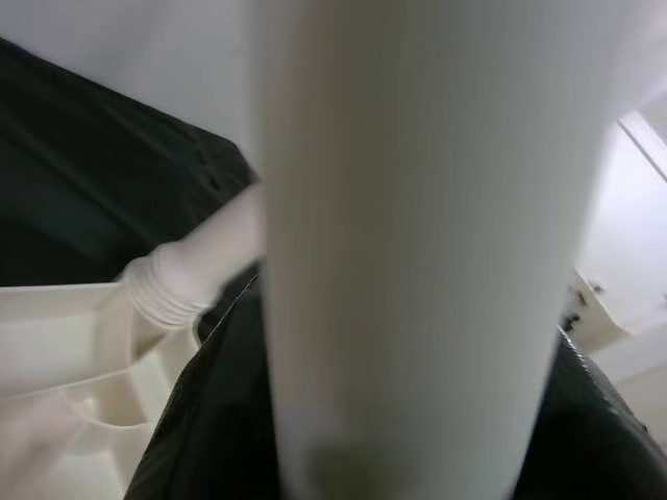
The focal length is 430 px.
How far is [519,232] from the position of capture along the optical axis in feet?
0.194

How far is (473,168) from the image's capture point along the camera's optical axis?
55 millimetres

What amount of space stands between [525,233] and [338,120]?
0.100 ft

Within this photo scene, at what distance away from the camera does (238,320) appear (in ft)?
0.229

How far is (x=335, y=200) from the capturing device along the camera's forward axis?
5.9 centimetres

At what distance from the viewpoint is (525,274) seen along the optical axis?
6.1 cm

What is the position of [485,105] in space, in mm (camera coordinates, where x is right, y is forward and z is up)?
(18, 53, 18)

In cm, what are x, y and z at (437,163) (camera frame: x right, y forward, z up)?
(1.3, 5.4, 1.1)

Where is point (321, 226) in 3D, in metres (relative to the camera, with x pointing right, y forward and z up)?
(-0.003, 0.062, 0.003)

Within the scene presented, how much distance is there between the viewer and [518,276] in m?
0.061

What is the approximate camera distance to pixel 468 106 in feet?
0.173

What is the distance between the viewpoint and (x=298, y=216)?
0.209 feet

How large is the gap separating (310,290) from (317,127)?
0.080 feet

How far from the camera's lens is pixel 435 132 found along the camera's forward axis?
0.175 ft

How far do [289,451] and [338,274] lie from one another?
0.090 ft

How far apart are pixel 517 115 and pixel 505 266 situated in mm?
21
